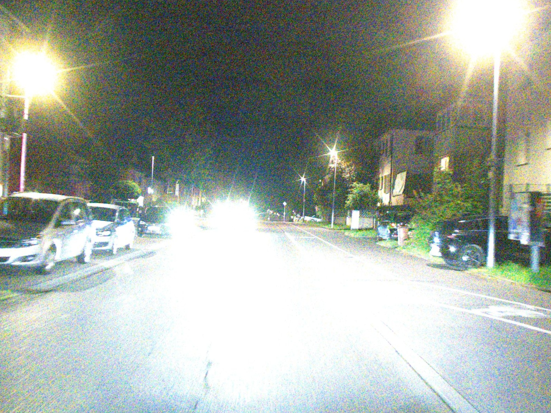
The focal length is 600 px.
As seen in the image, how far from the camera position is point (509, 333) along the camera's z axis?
7.35 metres

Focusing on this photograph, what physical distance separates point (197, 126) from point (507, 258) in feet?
88.9

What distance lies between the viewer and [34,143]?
3689 cm

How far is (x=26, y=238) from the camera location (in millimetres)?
12300

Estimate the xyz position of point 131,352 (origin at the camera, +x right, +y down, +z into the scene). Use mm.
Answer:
(-1535, 1484, 6447)

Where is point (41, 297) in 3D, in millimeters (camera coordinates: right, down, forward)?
(-3801, 1406, 9819)

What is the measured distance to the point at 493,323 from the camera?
8.01 meters

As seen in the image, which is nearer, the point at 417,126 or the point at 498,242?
the point at 498,242

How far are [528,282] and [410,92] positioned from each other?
134ft

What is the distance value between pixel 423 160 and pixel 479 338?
136ft

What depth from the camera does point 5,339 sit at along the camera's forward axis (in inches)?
269

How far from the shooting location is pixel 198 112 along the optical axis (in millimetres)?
37440

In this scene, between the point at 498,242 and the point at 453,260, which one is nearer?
the point at 498,242

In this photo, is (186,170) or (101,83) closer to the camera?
(186,170)

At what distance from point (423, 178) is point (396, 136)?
12.5 ft

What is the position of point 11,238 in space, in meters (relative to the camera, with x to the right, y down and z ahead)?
(-5.29, 0.60, 12.14)

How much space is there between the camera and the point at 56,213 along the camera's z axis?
1336cm

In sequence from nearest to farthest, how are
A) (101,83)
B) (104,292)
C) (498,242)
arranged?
(104,292) < (498,242) < (101,83)

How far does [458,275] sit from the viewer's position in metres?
14.6

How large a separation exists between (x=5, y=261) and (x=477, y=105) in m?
26.7

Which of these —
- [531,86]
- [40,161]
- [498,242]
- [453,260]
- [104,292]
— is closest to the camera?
[104,292]

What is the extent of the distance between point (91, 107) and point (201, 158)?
7863 mm

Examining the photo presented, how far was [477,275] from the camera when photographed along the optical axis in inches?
580
